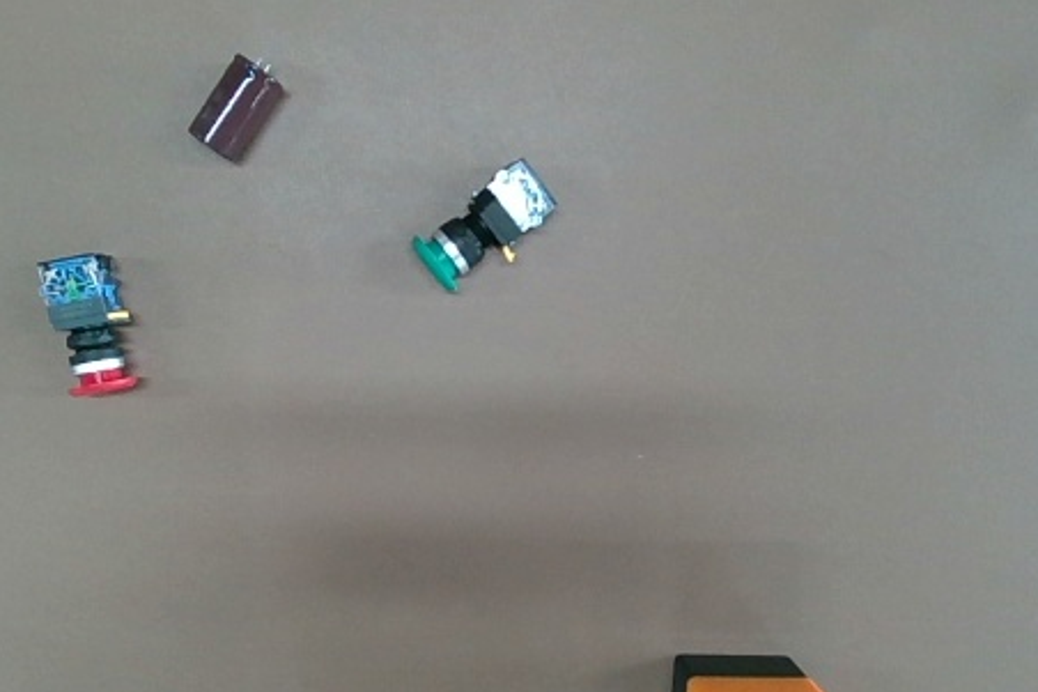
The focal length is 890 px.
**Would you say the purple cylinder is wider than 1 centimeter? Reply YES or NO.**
YES

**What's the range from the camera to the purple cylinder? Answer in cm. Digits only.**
48.3

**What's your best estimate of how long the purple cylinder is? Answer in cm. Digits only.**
5.4

